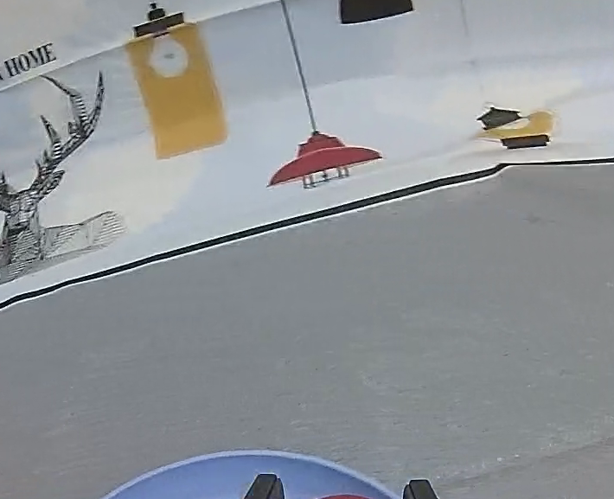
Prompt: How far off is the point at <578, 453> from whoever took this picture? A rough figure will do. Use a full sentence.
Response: Relative to the camera, the point at <578, 453> sits at a depth of 10 inches.

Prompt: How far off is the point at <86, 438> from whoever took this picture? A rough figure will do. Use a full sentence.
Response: Relative to the camera, the point at <86, 438> sits at a depth of 13 inches.

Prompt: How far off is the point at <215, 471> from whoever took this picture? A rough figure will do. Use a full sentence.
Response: Relative to the camera, the point at <215, 471> sits at a depth of 11 inches.

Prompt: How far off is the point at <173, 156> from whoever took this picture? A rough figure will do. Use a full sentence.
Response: Relative to the camera, the point at <173, 156> sits at a depth of 20 inches.

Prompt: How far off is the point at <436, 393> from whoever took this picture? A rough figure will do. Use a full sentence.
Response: Relative to the camera, the point at <436, 393> sits at a depth of 12 inches.

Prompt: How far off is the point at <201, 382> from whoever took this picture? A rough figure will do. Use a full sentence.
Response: Relative to the camera, the point at <201, 382> sits at a depth of 13 inches.

